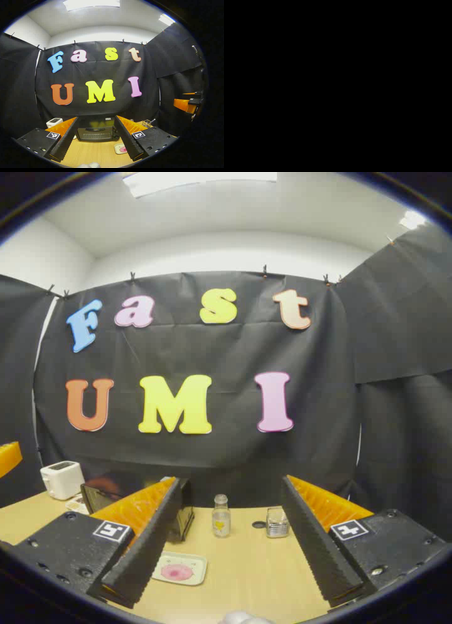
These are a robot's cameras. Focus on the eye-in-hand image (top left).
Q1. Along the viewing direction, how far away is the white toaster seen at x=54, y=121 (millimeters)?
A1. 457 mm

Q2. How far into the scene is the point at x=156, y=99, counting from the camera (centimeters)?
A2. 91.1 cm

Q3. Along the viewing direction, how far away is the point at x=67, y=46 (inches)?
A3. 33.4 in

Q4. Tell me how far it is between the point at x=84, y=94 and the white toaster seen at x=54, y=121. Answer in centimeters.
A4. 48.6 cm

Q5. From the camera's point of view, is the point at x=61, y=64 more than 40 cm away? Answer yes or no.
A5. yes

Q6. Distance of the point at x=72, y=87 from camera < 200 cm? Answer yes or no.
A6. yes

